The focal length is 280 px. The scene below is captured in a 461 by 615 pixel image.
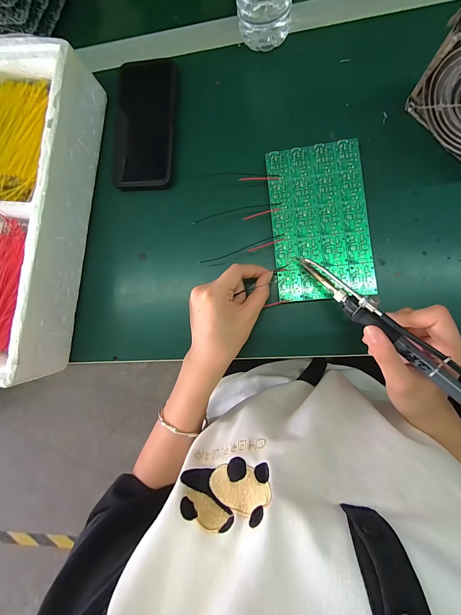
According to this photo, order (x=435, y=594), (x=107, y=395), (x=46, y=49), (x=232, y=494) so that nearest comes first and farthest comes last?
(x=435, y=594) < (x=232, y=494) < (x=46, y=49) < (x=107, y=395)

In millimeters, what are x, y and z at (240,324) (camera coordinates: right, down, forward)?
(10, 14, 281)

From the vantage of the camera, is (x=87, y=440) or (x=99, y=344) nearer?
(x=99, y=344)

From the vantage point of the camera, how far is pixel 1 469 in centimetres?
127.7

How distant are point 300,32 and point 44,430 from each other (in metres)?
1.517

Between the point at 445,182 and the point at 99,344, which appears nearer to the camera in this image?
the point at 445,182

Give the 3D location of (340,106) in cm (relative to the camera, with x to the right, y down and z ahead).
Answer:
(13.1, -24.2, 31.1)

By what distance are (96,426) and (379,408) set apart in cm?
124.2

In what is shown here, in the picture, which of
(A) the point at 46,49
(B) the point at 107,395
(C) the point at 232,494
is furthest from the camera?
(B) the point at 107,395

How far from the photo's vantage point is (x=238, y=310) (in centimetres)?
27.8

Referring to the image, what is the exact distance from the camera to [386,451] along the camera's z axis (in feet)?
0.759

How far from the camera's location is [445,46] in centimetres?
22.0

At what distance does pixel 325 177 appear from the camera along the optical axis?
0.300 meters

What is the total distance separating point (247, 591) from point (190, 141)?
40.4 centimetres

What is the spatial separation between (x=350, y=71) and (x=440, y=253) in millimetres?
239

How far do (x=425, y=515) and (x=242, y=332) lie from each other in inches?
7.21

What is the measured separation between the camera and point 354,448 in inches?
9.36

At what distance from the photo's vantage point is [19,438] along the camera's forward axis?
123.9 cm

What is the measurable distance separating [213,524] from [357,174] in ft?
1.122

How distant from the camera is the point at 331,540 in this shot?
170 millimetres

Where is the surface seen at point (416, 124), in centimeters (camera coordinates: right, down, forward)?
(21.2, -20.9, 29.7)

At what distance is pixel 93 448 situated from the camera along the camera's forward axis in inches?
48.62

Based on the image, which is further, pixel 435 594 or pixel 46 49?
pixel 46 49
